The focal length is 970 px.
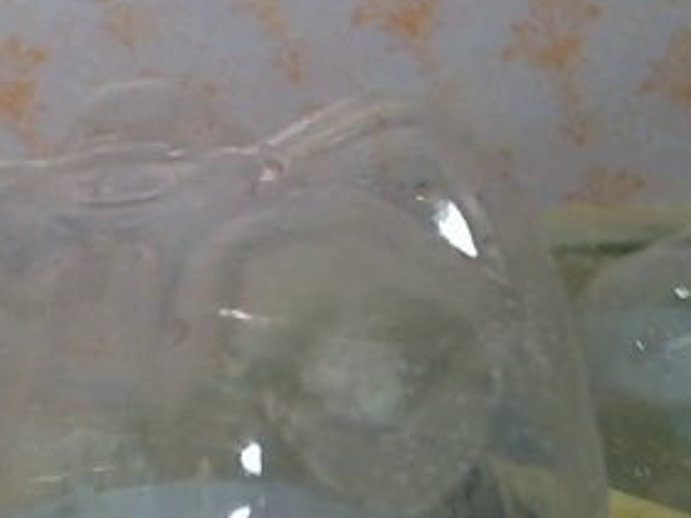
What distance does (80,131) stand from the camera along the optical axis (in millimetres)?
508

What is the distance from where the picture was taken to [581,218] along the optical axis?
0.841 feet

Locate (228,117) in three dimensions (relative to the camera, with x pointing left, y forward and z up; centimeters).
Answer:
(6.5, 53.1, 7.8)

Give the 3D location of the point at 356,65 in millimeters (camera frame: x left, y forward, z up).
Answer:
(-5, 539, 107)

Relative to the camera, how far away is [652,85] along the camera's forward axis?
607mm

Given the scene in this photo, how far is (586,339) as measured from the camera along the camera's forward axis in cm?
21.3

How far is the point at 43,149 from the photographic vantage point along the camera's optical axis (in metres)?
0.507

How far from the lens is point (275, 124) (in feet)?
1.780

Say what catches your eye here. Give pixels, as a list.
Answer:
- clear bottle (149, 408)

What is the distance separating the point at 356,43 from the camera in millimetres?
532

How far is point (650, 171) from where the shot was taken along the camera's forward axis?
2.100ft
